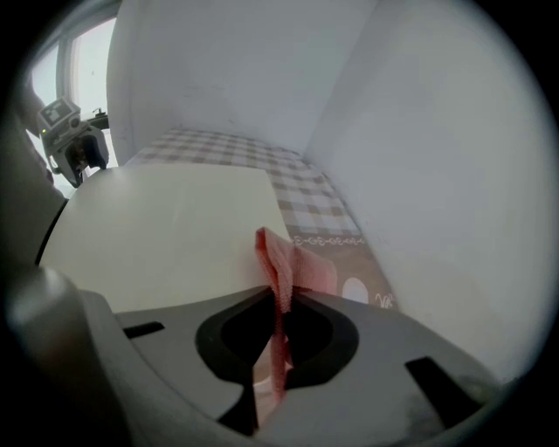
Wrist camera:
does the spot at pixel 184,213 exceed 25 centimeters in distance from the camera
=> No.
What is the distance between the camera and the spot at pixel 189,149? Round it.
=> It's 33 centimeters away.
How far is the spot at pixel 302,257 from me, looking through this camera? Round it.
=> Depth: 12 centimeters.
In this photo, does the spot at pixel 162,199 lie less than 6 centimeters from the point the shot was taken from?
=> No.
